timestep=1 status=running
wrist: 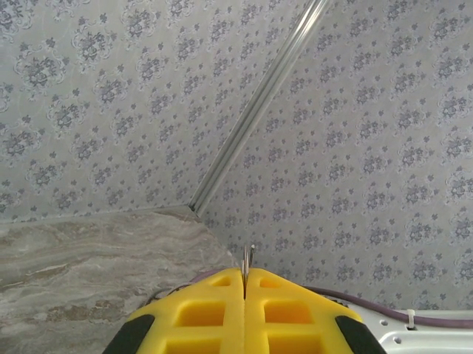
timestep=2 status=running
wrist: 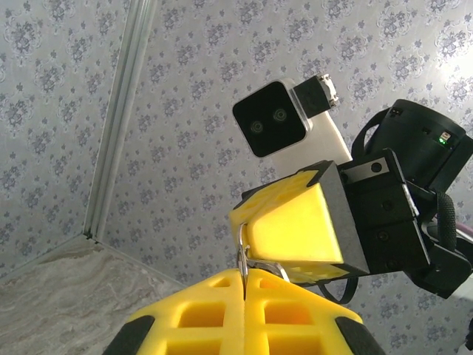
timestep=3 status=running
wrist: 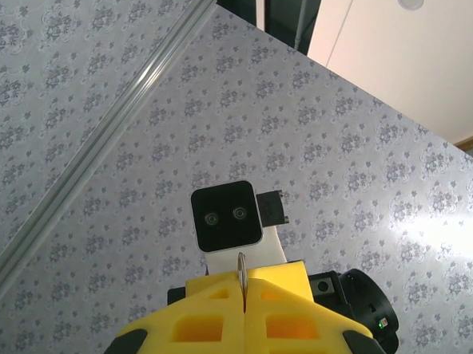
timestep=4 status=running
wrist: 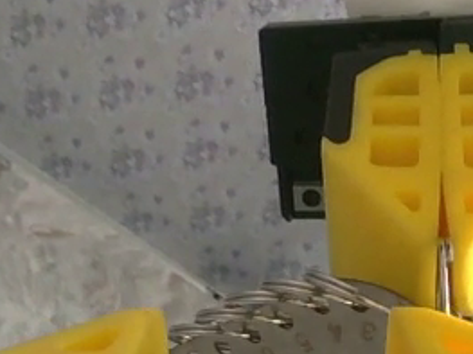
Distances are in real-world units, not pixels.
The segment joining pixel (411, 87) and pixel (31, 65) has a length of 67 centimetres.
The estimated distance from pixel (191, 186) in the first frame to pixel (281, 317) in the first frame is 87 centimetres.
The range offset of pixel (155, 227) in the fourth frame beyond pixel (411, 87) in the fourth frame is 71 centimetres.
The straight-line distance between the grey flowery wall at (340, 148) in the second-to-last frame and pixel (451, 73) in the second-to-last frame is 205 centimetres.
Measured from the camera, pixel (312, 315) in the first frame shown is 6 centimetres away.
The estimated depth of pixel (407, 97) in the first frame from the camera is 66 centimetres.
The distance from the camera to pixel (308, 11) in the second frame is 60 centimetres.
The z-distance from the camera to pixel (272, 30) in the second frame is 63 centimetres.
